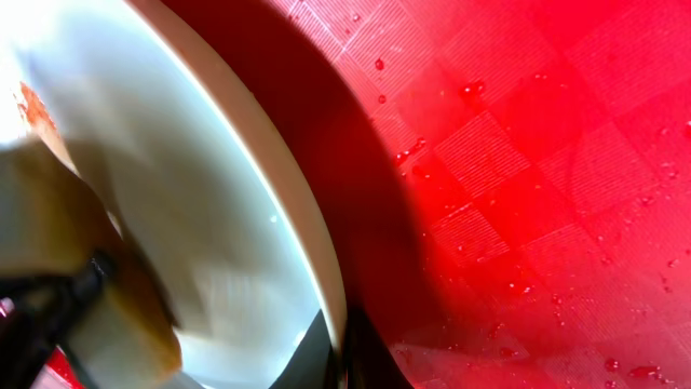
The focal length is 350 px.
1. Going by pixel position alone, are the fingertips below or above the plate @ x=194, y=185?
The fingertips appear below the plate @ x=194, y=185 in the 2D image.
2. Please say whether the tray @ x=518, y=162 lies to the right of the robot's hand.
yes
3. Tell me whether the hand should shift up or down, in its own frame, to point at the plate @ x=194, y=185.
Shift up.
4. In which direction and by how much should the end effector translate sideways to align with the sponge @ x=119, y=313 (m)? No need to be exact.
Probably 0.08 metres left.
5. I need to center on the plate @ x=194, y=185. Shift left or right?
Left, no doubt.
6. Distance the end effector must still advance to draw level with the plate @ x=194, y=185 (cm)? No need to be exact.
About 2 centimetres.
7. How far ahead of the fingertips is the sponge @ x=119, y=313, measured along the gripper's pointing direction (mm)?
About 17 millimetres along the axis.
